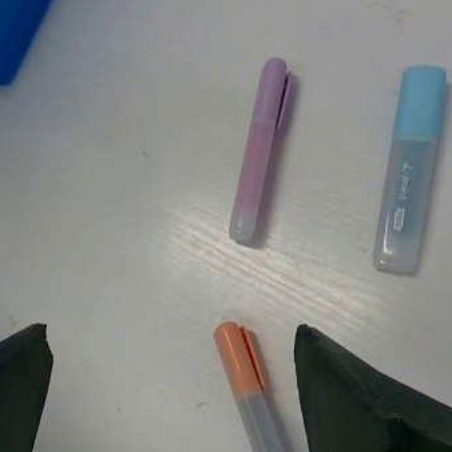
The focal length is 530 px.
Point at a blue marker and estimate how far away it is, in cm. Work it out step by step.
Location: (417, 125)
Edge pixels: (394, 271), (428, 65)
Apparent size = sqrt((428 - 394)^2 + (271 - 65)^2) = 209 px
Physical size: about 11.7 cm
Depth = focal length * physical size / apparent size = 530 * 11.7 / 209 = 29.7 cm
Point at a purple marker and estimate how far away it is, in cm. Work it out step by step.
Location: (276, 80)
Edge pixels: (239, 242), (280, 59)
Apparent size = sqrt((280 - 239)^2 + (242 - 59)^2) = 188 px
Physical size: about 11.8 cm
Depth = focal length * physical size / apparent size = 530 * 11.8 / 188 = 33.3 cm
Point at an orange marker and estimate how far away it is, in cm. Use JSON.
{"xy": [242, 365], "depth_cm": 30.1}
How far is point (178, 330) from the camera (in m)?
0.340
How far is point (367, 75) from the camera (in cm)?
32.2
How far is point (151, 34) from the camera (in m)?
0.395
